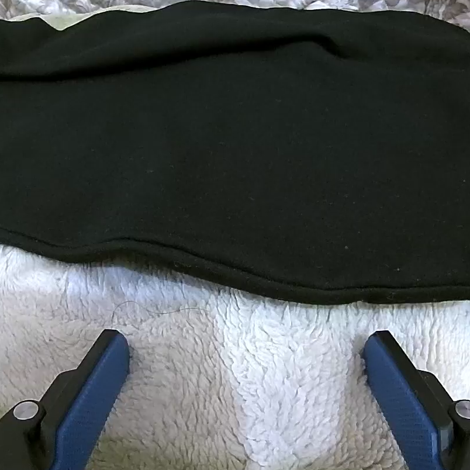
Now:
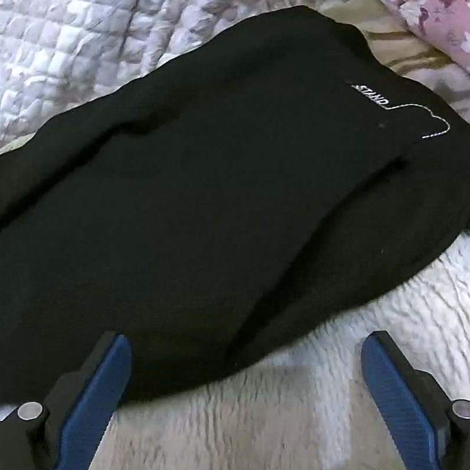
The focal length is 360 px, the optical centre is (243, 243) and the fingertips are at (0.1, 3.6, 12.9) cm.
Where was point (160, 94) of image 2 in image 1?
[359, 31]
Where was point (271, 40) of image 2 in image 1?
[453, 46]
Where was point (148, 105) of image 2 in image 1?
[342, 36]
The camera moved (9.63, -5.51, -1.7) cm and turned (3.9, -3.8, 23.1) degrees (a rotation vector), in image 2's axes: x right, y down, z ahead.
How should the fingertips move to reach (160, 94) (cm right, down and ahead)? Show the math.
Same point in image 1: (359, 31)
Lens distortion: too large to triangulate
Depth by eye ≈ 24.6 cm
Right of the camera ≈ -6.1 cm
Down from the camera ≈ -11.0 cm
Offset = (right, down, depth) - fingertips = (-6.1, -11.0, 24.6) - (0.1, 3.6, 12.9) = (-6.2, -14.6, 11.7) cm
Would closing now pinch that exact spot? no
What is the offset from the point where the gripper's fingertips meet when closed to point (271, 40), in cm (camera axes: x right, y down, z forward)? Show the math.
Same point in image 1: (453, 46)
Lens distortion: too large to triangulate
Depth by eye ≈ 25.4 cm
Right of the camera ≈ 2.3 cm
Down from the camera ≈ -16.2 cm
Offset = (right, down, depth) - fingertips = (2.3, -16.2, 25.4) - (0.1, 3.6, 12.9) = (2.2, -19.8, 12.5) cm
Would closing now pinch that exact spot? no
